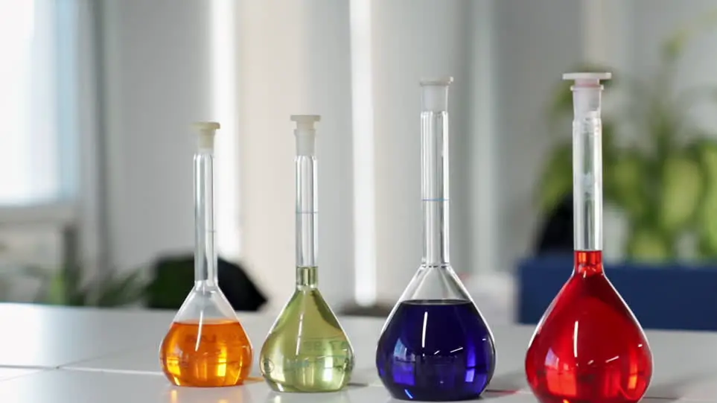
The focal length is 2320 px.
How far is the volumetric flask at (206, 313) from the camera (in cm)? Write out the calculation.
Edge pixels: (196, 123), (236, 385)
Actual size ≈ 22.7 cm
Size in the image = √((236 − 196)² + (385 − 123)²) = 265 px
Depth = focal length × actual size ÷ size in the image = 2320 × 22.7 ÷ 265 = 198.7 cm
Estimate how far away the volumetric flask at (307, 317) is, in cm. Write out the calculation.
Edge pixels: (307, 115), (307, 392)
Actual size ≈ 23.3 cm
Size in the image = 392 − 115 = 277 px
Depth = focal length × actual size ÷ size in the image = 2320 × 23.3 ÷ 277 = 195.1 cm
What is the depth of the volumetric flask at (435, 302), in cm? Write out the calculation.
Edge pixels: (435, 79), (435, 400)
Actual size ≈ 26.3 cm
Size in the image = 400 − 79 = 321 px
Depth = focal length × actual size ÷ size in the image = 2320 × 26.3 ÷ 321 = 190.1 cm
